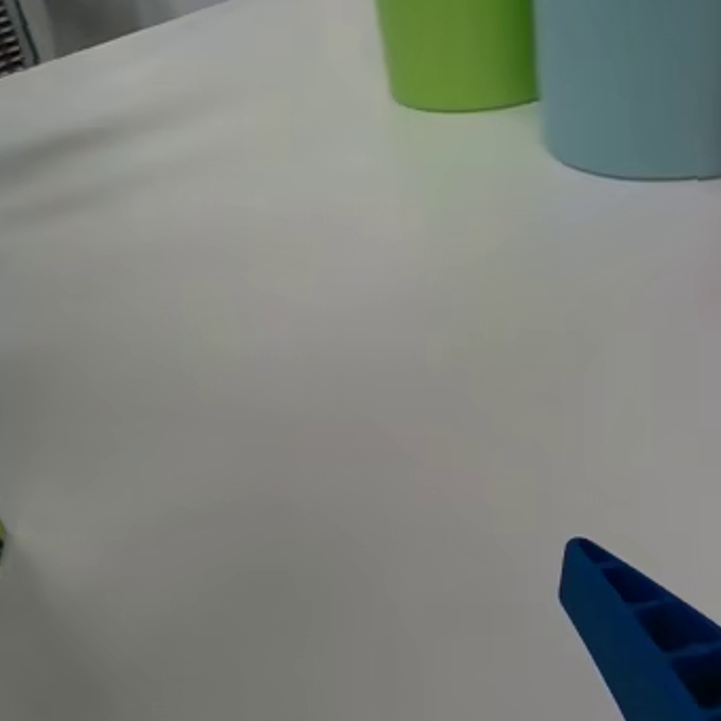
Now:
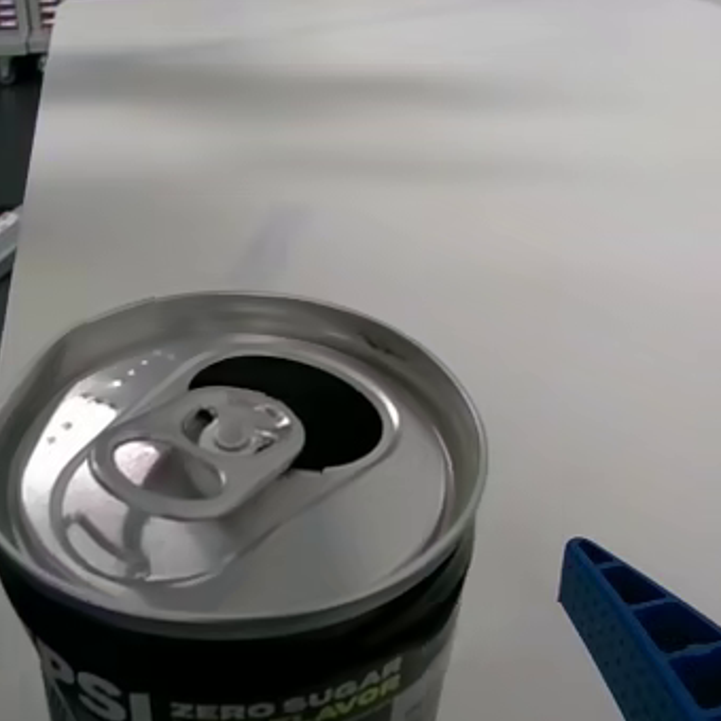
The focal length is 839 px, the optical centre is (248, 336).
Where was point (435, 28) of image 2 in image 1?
[120, 69]
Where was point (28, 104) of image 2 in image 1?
out of view
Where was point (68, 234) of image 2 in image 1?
out of view
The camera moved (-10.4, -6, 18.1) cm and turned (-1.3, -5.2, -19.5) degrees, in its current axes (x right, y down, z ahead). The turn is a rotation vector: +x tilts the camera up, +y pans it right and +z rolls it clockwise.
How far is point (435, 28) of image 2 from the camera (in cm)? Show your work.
Match in image 1: (120, 69)
Lens distortion: small
With the camera's turn undone = (120, 69) rotated by (1.3, 5.2, 19.5) degrees = (295, 35)
Parallax in x = 295 - 435 = -140 px
Pixels from centre = 295 - 248 = 47 px
Depth = (focal length · move right - pixels from centre · move ahead) / parallax = (839 · (-10.4) - 47 · 18.1) / (-140) = (-8725.6 - 850.7) / (-140) = -9576.3 / (-140) = 68.4 cm
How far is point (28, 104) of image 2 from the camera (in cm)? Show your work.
Match in image 1: out of view, so can't triangulate
Depth by eye ≈ 306.4 cm
